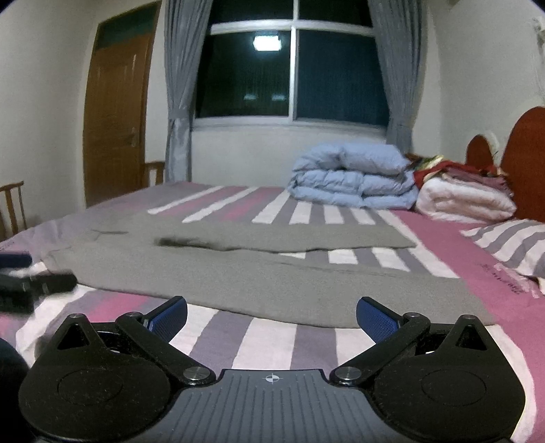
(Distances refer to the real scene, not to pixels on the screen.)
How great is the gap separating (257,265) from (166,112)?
195.3 centimetres

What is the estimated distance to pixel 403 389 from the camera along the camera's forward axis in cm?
4.3

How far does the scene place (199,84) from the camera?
1.917 metres

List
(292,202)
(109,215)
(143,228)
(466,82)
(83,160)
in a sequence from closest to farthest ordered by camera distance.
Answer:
(143,228), (109,215), (292,202), (466,82), (83,160)

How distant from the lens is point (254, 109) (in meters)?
1.916

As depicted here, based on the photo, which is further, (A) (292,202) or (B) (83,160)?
(B) (83,160)

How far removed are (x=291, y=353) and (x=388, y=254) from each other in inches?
14.64

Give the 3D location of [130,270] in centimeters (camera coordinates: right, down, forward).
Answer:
(-24.7, 8.2, 39.0)

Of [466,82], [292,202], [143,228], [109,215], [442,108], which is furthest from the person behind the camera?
[442,108]

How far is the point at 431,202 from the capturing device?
907mm

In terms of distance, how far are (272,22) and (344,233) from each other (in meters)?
2.038

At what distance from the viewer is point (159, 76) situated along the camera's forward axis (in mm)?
1806

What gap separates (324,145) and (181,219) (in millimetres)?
647

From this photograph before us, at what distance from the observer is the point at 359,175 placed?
100.3cm

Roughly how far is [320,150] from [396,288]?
0.766 metres

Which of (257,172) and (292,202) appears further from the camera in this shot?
(257,172)

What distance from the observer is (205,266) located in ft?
1.413

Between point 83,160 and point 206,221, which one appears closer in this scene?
point 206,221

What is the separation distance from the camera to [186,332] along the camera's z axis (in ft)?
0.859

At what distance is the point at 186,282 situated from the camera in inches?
14.71

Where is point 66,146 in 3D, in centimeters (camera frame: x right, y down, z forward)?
(-202.6, -77.2, 183.8)

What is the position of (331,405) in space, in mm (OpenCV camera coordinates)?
(13, 39, 43)

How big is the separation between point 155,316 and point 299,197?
0.979m
